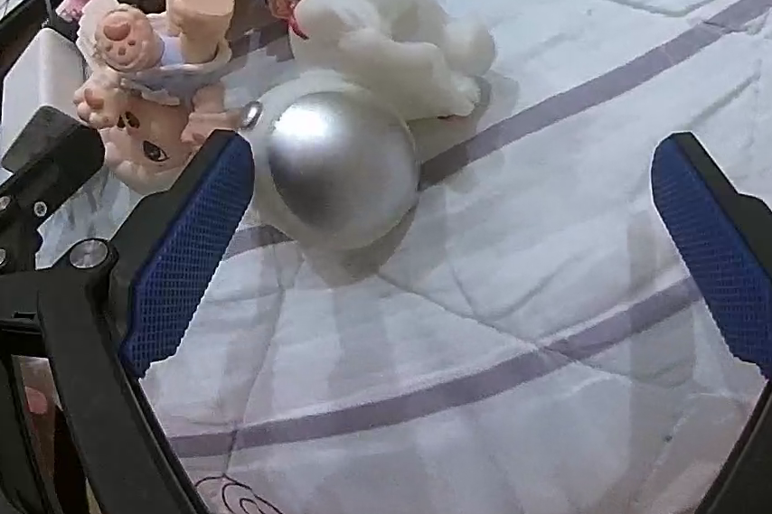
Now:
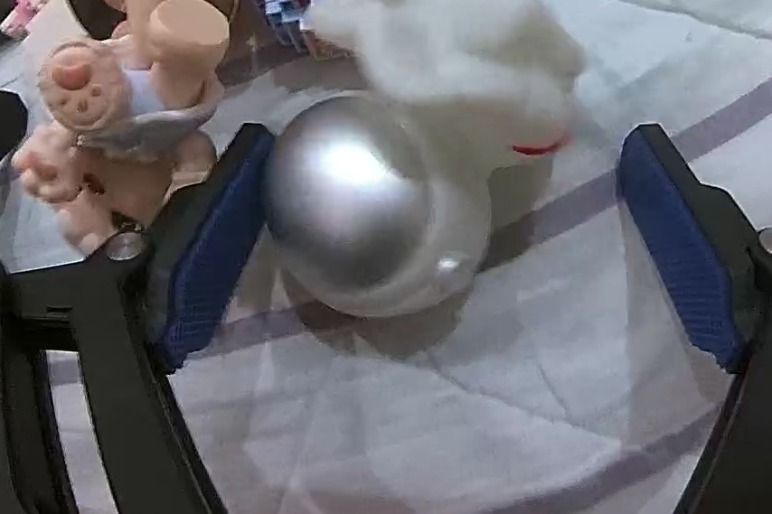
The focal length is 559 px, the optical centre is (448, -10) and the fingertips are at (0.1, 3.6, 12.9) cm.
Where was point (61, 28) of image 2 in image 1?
[108, 10]
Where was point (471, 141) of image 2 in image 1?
[411, 107]
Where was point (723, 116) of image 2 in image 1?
[614, 76]
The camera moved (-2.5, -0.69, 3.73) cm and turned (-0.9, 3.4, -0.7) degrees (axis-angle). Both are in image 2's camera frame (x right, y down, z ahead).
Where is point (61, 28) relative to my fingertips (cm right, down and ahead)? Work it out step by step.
Same point in image 1: (108, 10)
Lens distortion: too large to triangulate
Depth by eye ~ 12.9 cm
Right of the camera ~ -10.8 cm
Down from the camera ~ 1.1 cm
Offset = (right, down, depth) - fingertips = (-10.8, 1.1, 12.9) - (0.1, 3.6, 12.9) = (-10.9, -2.5, 0.0) cm
Would closing now pinch that exact spot? no
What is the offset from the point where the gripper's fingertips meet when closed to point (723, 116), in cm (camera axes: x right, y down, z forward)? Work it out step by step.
Same point in image 1: (614, 76)
Lens distortion: too large to triangulate
Depth by eye ~ 11.2 cm
Right of the camera ~ 6.2 cm
Down from the camera ~ 2.8 cm
Offset = (right, down, depth) - fingertips = (6.2, 2.8, 11.2) - (0.1, 3.6, 12.9) = (6.1, -0.8, -1.7) cm
Would closing now pinch that exact spot? no
